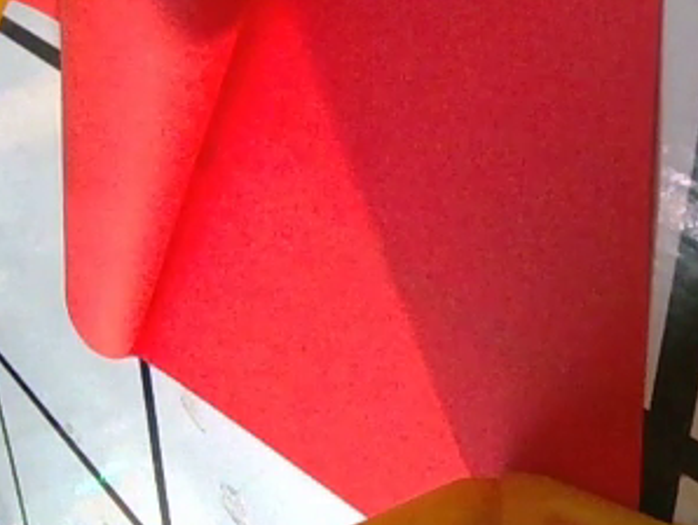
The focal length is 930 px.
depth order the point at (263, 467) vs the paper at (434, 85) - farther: point at (263, 467)
